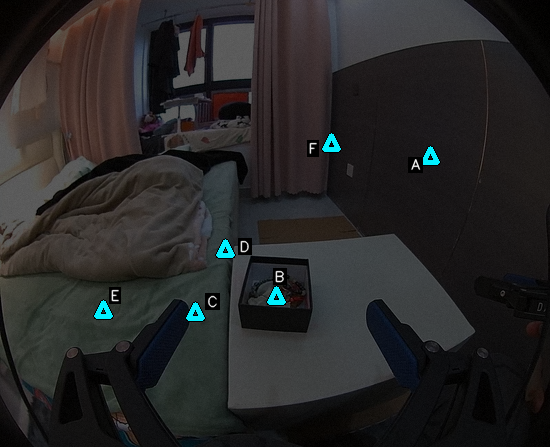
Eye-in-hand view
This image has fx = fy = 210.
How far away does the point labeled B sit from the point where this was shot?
336 mm.
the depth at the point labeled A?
675 mm.
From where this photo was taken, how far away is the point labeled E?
302 mm.
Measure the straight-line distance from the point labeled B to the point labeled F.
1733 mm.
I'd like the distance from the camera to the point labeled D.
521 mm.
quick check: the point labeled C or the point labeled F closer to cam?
The point labeled C.
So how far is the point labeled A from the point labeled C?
990 mm.
